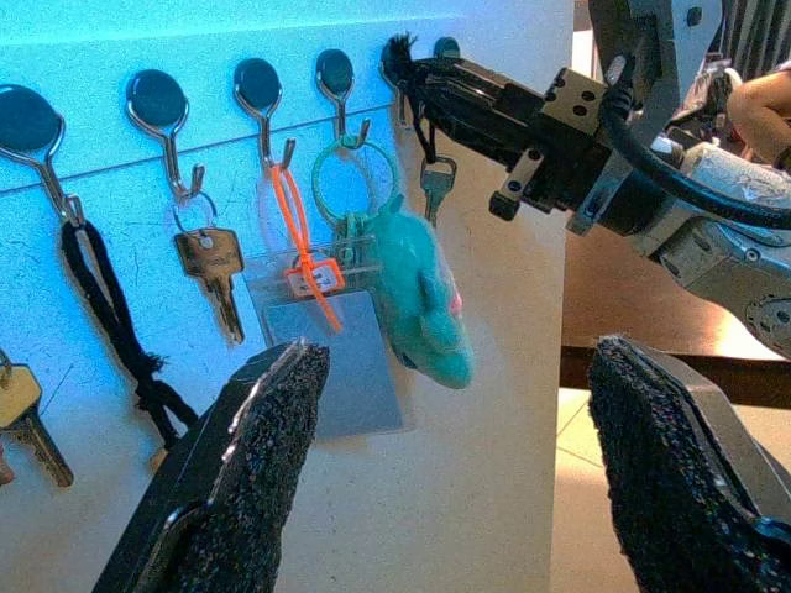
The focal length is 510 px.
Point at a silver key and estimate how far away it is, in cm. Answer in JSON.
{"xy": [438, 182], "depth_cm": 28.7}
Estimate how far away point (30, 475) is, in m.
0.160
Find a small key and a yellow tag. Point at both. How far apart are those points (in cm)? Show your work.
Small key: at (210, 252), depth ≈ 19.5 cm
Yellow tag: at (22, 392), depth ≈ 15.2 cm
Difference across the image ≈ 6.1 cm
Depth difference = 19.5 - 15.2 = 4.3 cm
Total distance = √(difference across the image² + depth difference²) = √(6.1² + 4.3²) = 7.5 cm
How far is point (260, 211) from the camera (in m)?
0.218
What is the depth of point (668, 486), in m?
0.075
